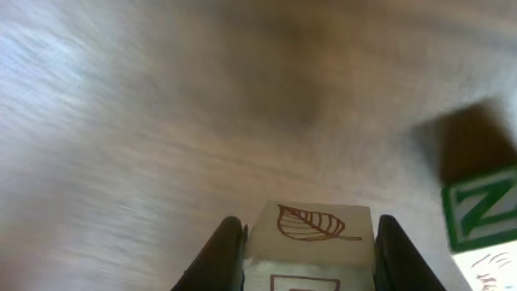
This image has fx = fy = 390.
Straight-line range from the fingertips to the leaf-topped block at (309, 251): 1.6 cm.
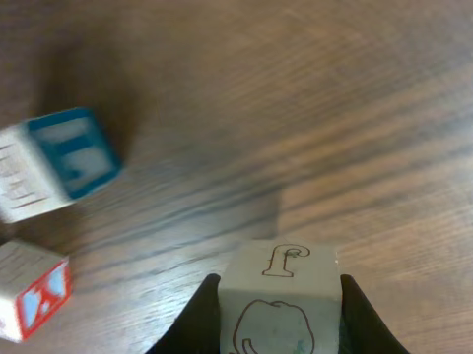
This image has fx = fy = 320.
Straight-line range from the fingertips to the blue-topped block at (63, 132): 9.4 cm.
